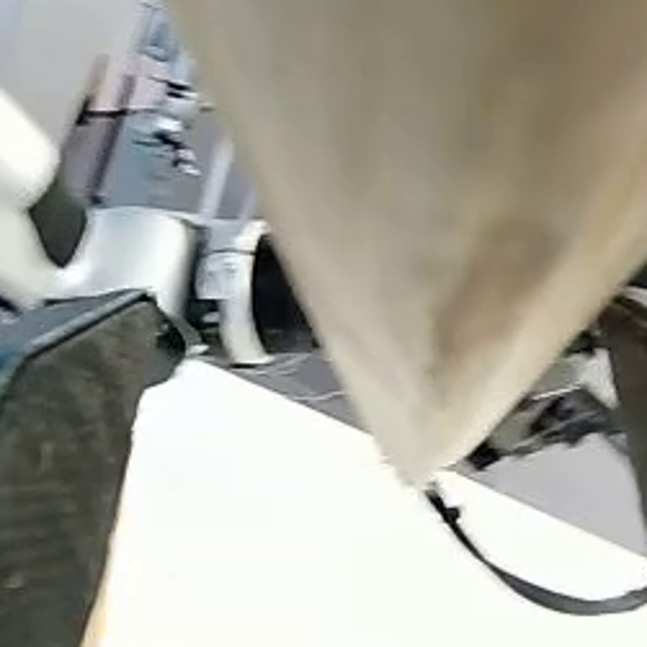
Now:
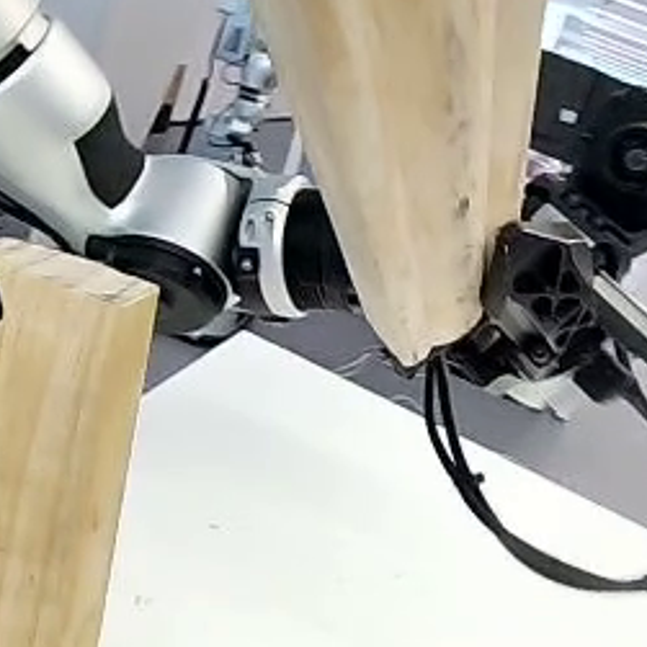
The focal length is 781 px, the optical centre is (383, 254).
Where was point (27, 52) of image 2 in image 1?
out of view
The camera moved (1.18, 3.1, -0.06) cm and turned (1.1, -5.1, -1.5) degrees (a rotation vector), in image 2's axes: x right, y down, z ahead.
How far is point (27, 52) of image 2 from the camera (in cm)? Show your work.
Same point in image 1: out of view, so can't triangulate
Depth ≈ 33.1 cm
